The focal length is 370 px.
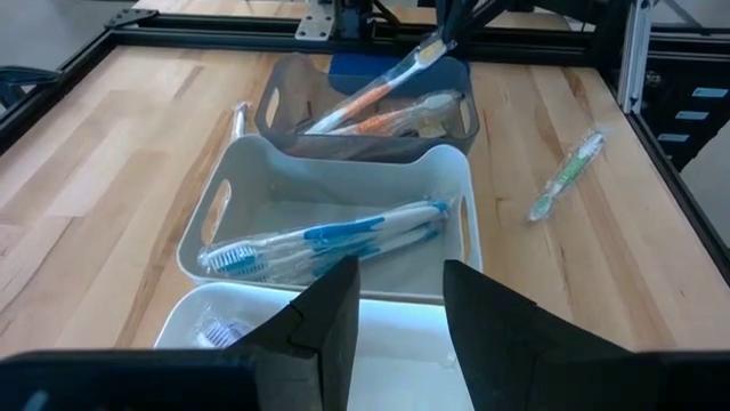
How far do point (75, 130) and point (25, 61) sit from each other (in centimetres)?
246.8

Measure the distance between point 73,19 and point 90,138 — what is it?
285.2cm

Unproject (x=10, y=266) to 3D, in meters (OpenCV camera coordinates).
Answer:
(-0.308, 0.050, 0.316)

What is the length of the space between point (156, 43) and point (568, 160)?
0.598m

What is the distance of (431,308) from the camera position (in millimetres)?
211

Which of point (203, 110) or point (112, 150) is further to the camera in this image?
point (203, 110)

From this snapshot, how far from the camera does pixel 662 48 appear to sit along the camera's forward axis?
533mm

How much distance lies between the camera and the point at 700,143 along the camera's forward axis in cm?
59.6

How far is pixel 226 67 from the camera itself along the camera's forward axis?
52.1 cm

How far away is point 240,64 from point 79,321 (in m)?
0.384

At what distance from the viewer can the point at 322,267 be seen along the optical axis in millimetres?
286

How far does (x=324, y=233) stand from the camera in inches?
10.70

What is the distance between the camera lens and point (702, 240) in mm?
341

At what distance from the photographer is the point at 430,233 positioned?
326mm

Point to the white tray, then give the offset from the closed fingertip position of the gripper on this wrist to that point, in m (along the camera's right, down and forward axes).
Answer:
(468, 206), offset (0.062, -0.021, 0.158)

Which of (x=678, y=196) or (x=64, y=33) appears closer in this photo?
(x=678, y=196)

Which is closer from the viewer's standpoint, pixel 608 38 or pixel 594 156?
pixel 594 156

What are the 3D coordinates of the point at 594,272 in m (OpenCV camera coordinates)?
(0.196, 0.055, 0.318)
